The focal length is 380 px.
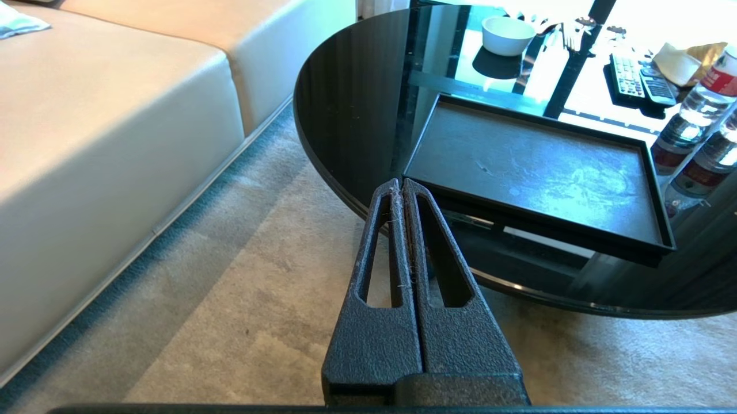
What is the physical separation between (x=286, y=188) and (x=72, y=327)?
613mm

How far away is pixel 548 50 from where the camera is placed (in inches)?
34.80

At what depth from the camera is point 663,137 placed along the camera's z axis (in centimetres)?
66.1

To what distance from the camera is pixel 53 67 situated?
0.75m

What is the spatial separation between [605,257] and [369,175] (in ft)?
1.07

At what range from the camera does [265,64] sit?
1040 mm

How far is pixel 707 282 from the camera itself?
44.7 cm

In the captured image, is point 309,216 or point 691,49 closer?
point 691,49

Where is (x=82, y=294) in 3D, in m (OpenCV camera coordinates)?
(-0.533, 0.152, 0.691)

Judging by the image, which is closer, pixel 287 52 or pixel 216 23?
pixel 216 23

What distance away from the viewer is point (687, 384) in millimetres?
789

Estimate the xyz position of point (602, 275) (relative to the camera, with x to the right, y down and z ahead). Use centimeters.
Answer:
(27.8, 7.5, 44.4)

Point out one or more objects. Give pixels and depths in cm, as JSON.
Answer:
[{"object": "tray", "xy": [536, 167], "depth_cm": 57.5}]

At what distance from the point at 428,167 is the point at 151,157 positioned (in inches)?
21.95

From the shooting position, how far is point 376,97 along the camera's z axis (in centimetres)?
69.4

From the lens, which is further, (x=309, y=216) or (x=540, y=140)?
(x=309, y=216)

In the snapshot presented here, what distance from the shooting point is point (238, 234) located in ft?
3.36

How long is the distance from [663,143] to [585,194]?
249 mm
